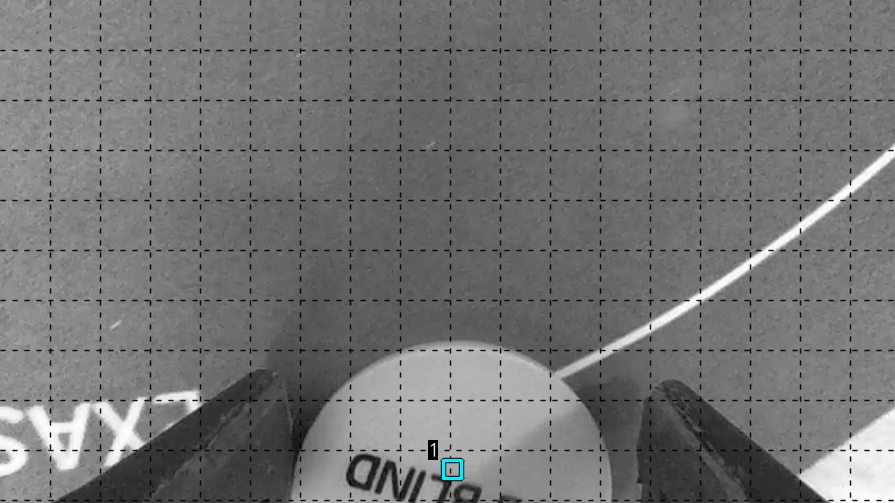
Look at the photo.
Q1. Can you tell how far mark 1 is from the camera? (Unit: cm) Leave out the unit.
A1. 9

